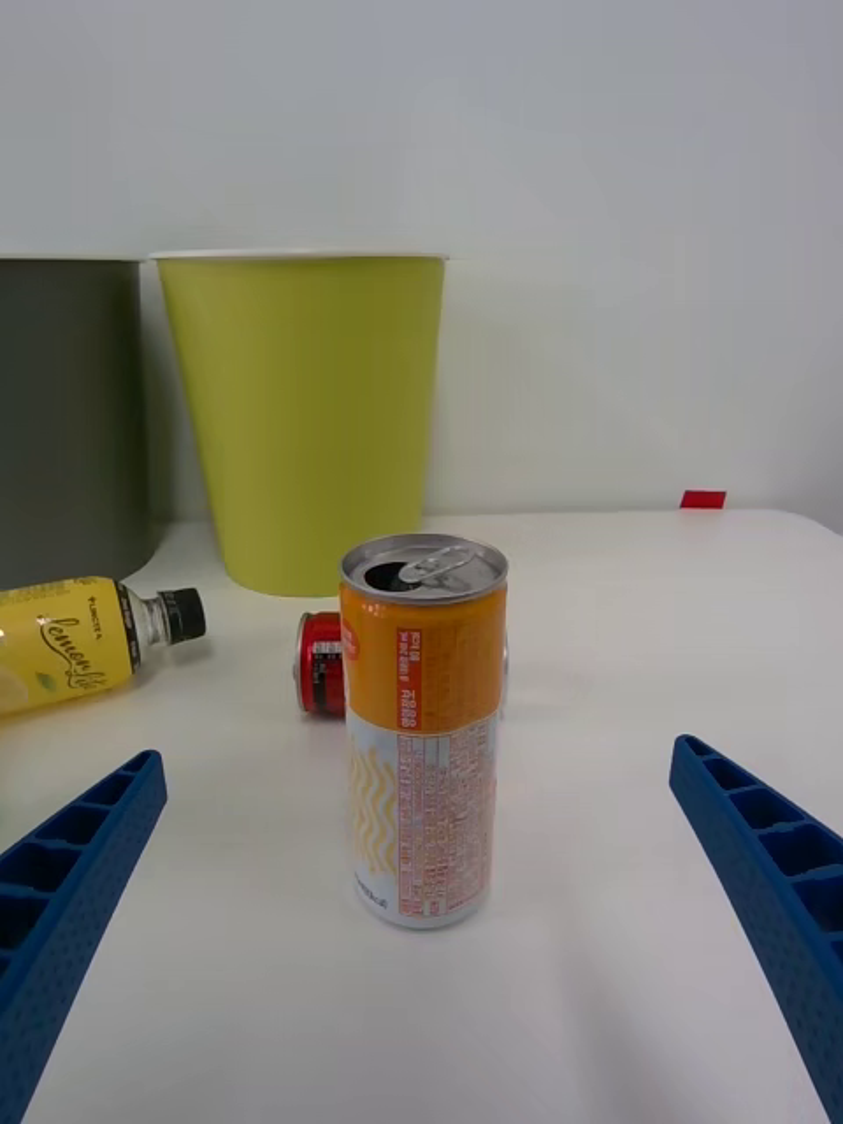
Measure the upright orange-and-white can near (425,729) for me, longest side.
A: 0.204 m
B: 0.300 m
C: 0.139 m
C
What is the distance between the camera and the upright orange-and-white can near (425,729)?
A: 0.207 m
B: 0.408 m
A
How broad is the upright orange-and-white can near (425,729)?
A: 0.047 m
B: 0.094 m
A
